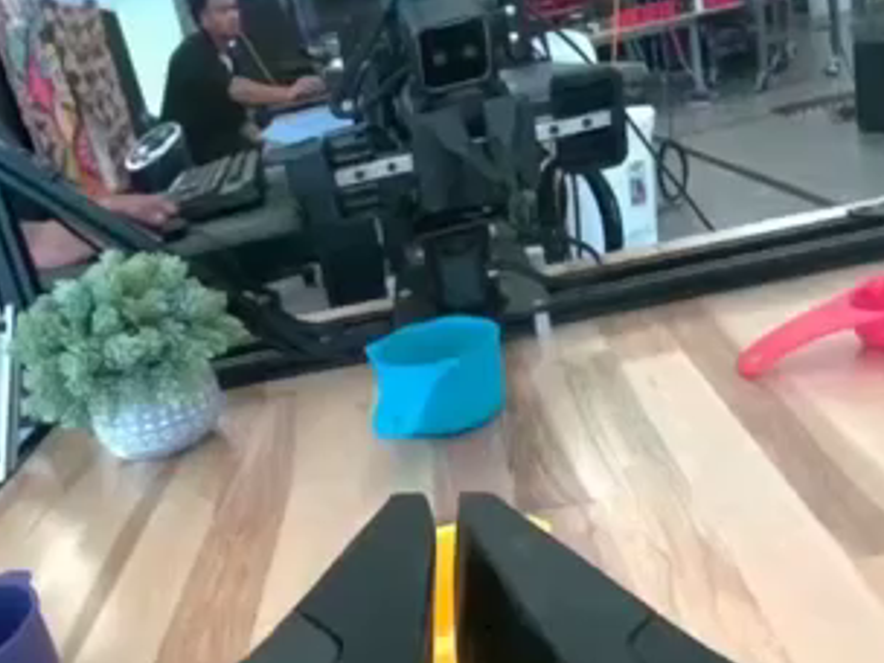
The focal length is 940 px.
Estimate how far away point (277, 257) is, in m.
1.16
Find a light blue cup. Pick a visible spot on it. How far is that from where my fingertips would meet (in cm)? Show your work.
Where the fingertips would meet: pixel (442, 537), depth ≈ 10.9 cm
Light blue cup: pixel (437, 364), depth ≈ 57.9 cm
Forward = object depth - fingertip depth = 57.9 - 10.9 = 47.0 cm
Right of the fingertips ≈ 4.2 cm
Down from the fingertips ≈ -2.6 cm
Total distance = sqrt(forward^2 + right^2 + down^2) = sqrt(47.0^2 + 4.2^2 + (-2.6)^2) = 47.3 cm
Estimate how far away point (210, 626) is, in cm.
45.8
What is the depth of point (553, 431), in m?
0.57
